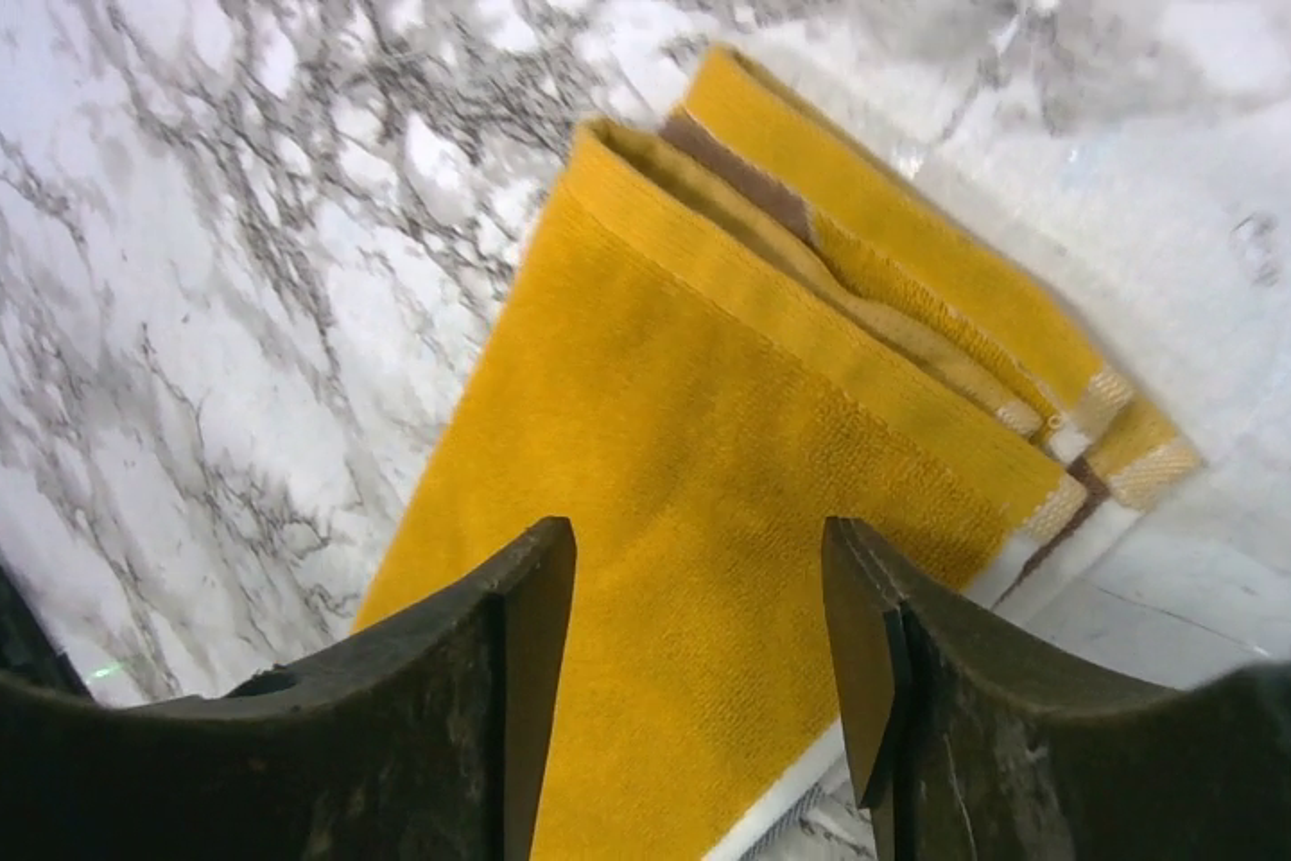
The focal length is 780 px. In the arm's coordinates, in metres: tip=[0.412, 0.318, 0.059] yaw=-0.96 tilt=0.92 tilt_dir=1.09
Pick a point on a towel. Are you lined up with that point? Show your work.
Towel: pixel (721, 395)
Where the gripper would land, going straight down: (765, 510)
Error right in the image ≈ -0.008 m
Error up in the image ≈ 0.025 m
Image right, in the arm's axes = (cos(yaw), sin(yaw)) = (cos(-0.96), sin(-0.96)) = (0.574, -0.819)
Image up, in the arm's axes = (-sin(yaw), cos(yaw)) = (0.819, 0.574)
Move = error right · image right + error up · image up = -0.008 · (0.574, -0.819) + 0.025 · (0.819, 0.574) = (0.016, 0.021) m
Goal = tip + move = (0.412, 0.318) + (0.016, 0.021) = (0.428, 0.339) m
Length of the move = √(0.016² + 0.021²) = 0.026 m
Lined up (within 0.02 m)? 0.026 ≥ 0.02, so no
